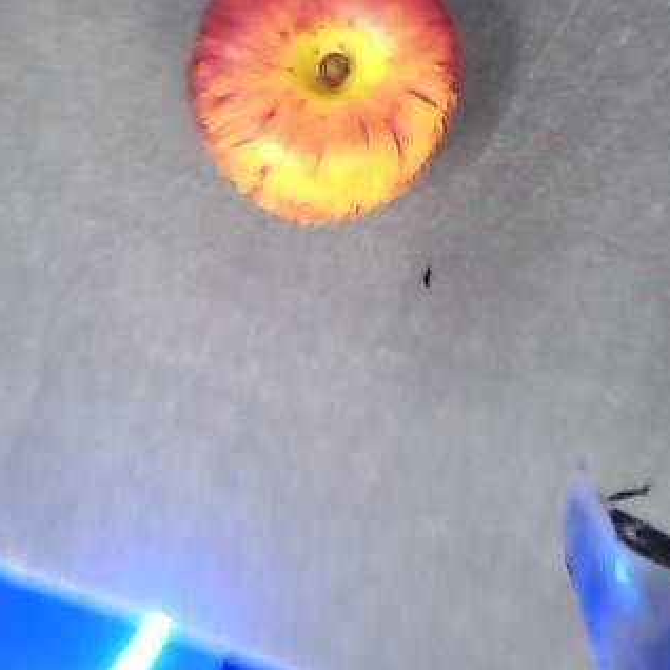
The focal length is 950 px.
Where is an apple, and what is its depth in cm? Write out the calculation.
Pixel: (325, 55)
Edge pixels: (210, 2), (433, 150)
Size in pixels = √((433 - 210)² + (150 - 2)²) = 268 px
Physical size ≈ 6.6 cm
Distance from the camera = focal length × physical size / size in pixels = 950 × 6.6 / 268 = 23.4 cm
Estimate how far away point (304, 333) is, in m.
0.29
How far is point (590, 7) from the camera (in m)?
0.28
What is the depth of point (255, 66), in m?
0.23
